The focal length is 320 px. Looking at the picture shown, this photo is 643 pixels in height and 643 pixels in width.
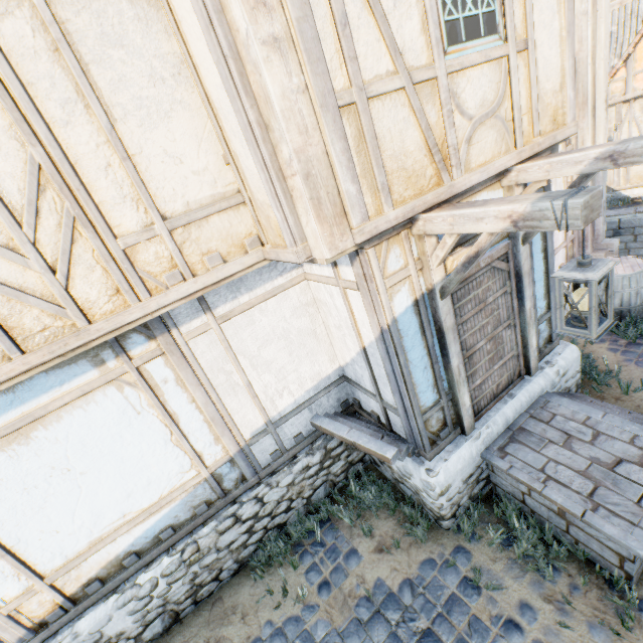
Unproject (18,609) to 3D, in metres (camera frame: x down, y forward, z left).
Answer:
(3.22, 3.62, 3.39)

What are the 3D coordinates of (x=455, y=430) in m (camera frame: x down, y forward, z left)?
(1.43, 4.23, -1.76)

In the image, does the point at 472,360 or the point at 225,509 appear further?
the point at 225,509

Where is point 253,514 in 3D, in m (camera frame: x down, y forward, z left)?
(2.78, 4.64, 0.98)

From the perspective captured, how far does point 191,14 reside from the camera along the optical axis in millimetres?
2313

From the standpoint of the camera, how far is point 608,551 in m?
3.22

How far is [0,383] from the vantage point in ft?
8.66

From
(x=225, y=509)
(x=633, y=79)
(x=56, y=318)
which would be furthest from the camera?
(x=633, y=79)

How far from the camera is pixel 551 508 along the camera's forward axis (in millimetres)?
3608

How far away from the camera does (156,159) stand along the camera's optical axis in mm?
2877

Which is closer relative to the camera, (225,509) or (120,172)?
(120,172)

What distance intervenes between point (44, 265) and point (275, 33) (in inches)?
97.1

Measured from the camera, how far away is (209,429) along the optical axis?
14.0 ft

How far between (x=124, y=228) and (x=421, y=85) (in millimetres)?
2843

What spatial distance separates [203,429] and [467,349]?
139 inches

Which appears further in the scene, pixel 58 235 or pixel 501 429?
pixel 501 429

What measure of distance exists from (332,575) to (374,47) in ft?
18.8

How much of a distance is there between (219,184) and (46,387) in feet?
8.97

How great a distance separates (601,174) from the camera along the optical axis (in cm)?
685

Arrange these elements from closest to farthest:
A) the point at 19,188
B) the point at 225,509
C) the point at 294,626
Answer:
the point at 19,188 < the point at 294,626 < the point at 225,509

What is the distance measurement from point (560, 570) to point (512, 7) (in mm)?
5727

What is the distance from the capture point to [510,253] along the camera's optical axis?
13.0 feet

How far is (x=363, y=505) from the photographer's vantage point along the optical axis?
16.1 feet
